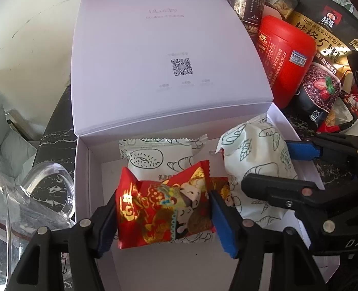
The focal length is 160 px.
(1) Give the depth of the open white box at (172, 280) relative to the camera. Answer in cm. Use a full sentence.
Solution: The z-distance from the camera to the open white box at (172, 280) is 10.6 centimeters.
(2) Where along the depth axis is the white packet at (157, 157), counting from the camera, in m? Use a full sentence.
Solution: The white packet at (157, 157) appears at a camera distance of 0.124 meters.
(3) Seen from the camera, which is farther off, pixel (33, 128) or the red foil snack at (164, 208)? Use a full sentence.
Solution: Measured from the camera, the farther of pixel (33, 128) and the red foil snack at (164, 208) is pixel (33, 128).
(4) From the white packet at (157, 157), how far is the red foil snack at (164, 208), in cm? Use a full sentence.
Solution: As the crow flies, the white packet at (157, 157) to the red foil snack at (164, 208) is 4.9 centimeters.
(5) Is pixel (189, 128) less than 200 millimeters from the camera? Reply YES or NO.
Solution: YES
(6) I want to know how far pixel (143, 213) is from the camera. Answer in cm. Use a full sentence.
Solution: In camera coordinates, pixel (143, 213) has a depth of 8.1 centimeters.
